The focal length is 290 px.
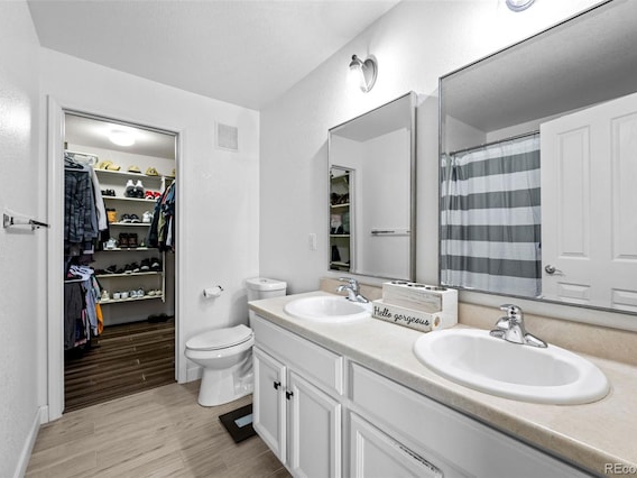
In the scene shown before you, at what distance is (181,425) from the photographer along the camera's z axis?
184 centimetres

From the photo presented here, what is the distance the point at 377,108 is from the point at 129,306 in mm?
4173

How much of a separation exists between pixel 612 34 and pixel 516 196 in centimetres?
55

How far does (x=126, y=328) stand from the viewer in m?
3.80

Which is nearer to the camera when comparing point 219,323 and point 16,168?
point 16,168

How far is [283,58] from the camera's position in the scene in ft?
6.58

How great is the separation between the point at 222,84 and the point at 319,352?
2.18 m

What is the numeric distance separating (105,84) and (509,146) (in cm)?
259

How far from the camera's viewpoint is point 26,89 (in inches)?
59.9

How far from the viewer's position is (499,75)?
118 cm

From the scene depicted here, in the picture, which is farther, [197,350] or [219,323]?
[219,323]

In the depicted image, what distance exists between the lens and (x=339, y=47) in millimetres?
1896

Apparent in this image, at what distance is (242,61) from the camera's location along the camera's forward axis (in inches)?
80.0

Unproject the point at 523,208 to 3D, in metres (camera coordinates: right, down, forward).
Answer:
(0.77, -0.12, 1.10)

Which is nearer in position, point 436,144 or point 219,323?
point 436,144

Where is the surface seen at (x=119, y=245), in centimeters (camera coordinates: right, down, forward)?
(-268, 8, 394)

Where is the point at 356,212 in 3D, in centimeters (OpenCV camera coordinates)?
(24, -16, 182)

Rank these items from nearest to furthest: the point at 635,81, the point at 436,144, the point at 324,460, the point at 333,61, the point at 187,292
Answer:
the point at 635,81 → the point at 324,460 → the point at 436,144 → the point at 333,61 → the point at 187,292

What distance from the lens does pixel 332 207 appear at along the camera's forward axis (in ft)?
6.45

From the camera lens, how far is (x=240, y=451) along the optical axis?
1.62 metres

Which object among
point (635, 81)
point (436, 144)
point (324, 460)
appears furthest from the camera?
point (436, 144)

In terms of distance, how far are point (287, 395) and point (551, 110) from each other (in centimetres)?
155

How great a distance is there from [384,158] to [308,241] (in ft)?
2.85
